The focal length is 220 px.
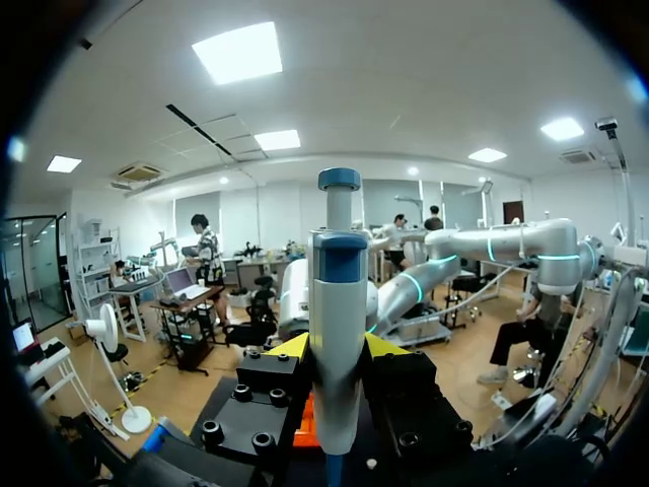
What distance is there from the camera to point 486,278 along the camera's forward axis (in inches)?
106.85

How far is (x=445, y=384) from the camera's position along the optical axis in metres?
1.41

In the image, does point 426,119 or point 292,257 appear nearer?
point 426,119

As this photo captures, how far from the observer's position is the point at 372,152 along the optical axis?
3.56m

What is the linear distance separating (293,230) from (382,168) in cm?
250.1

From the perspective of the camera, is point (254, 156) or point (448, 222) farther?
point (448, 222)

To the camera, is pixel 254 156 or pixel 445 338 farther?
pixel 254 156

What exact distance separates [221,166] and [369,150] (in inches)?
106.56

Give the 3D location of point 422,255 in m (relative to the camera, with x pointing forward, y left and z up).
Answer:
(2.350, -1.008, -0.014)

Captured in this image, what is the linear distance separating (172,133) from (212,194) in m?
3.43

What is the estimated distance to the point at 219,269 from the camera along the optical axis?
7.921ft

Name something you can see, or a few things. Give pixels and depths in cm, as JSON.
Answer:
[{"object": "pipette", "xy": [337, 294], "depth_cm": 8.2}]

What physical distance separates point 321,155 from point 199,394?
3782 millimetres

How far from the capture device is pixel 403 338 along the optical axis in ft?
6.81

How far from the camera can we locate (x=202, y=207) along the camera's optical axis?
16.088 feet

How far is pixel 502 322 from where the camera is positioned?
2193 mm

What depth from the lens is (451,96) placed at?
1.53 meters

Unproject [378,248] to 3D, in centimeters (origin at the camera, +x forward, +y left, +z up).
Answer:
(171.6, -35.3, 4.8)
